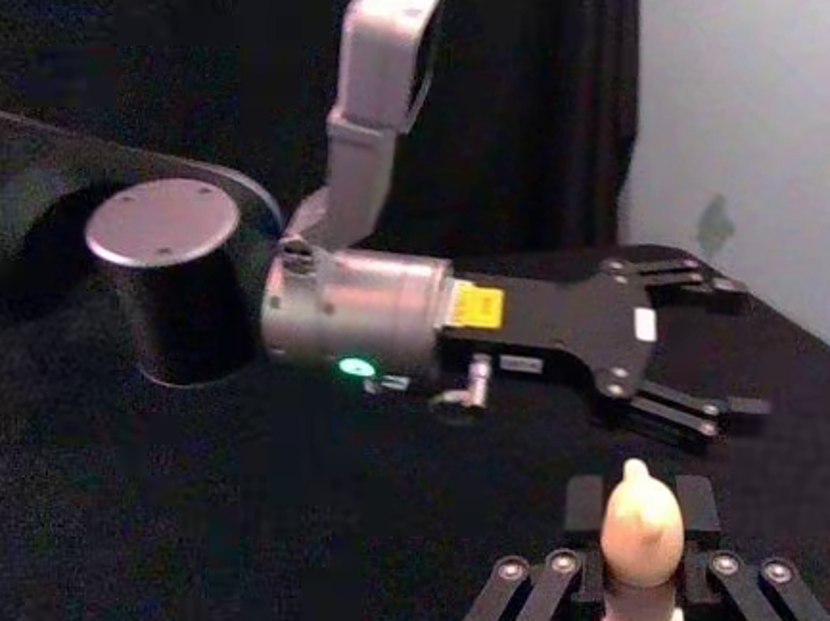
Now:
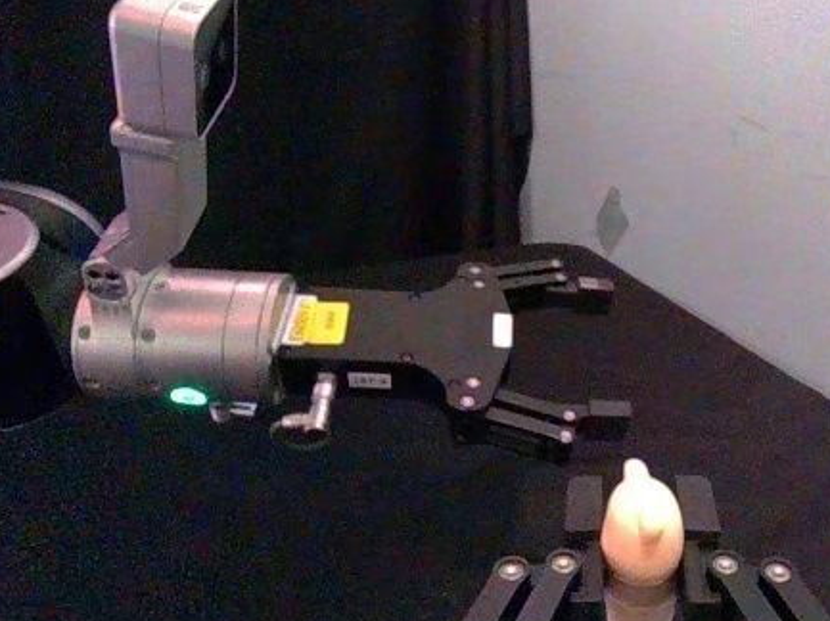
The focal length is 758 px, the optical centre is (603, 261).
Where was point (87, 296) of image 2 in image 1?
[279, 269]
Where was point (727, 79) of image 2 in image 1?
out of view
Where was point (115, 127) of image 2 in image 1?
[332, 118]
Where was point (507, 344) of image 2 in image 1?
[650, 337]
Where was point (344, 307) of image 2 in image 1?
[498, 294]
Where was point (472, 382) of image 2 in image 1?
[619, 372]
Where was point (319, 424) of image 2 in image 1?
[478, 401]
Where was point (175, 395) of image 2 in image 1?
[345, 365]
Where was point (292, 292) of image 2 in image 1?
[451, 276]
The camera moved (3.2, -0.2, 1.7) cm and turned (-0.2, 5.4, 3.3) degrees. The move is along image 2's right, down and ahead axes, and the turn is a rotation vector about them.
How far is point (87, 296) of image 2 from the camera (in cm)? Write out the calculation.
In image 1: (279, 269)
Lens distortion: small
Corrected for the turn = (279, 269) rotated by (0.2, -5.4, -3.3) degrees = (192, 288)
Shift in x = 192 - 87 = 105 px
Pixels from centre = 192 - 603 = -411 px
Depth = (focal length * move right - pixels from centre * move ahead) / shift = (758 * 3.2 - (-411) * 1.7) / 105 = (2425.6 - (-698.7)) / 105 = 3124.3 / 105 = 29.8 cm
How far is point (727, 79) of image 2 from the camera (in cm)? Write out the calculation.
In image 1: out of view, so can't triangulate
Depth by eye ~ 60.9 cm
